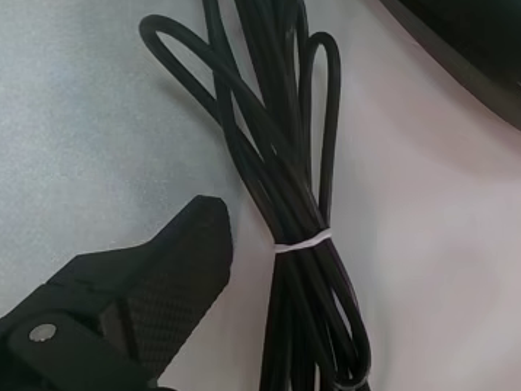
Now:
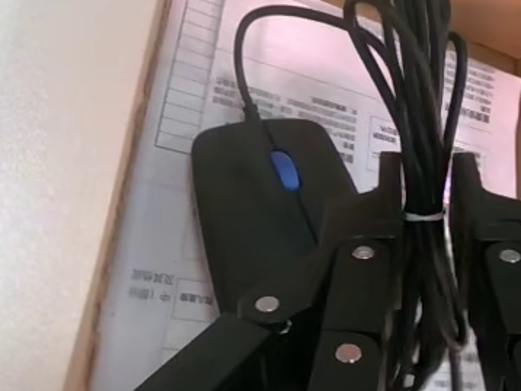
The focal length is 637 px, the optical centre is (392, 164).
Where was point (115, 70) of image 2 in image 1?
out of view
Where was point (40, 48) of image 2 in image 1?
out of view
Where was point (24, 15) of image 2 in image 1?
out of view
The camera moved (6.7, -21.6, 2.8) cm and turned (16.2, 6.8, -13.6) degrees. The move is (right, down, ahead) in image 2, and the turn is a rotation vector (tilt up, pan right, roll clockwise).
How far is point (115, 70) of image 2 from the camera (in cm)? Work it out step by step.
In image 1: out of view, so can't triangulate
Depth ≈ 22.1 cm
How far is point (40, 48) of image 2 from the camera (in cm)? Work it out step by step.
In image 1: out of view, so can't triangulate
Depth ≈ 21.2 cm
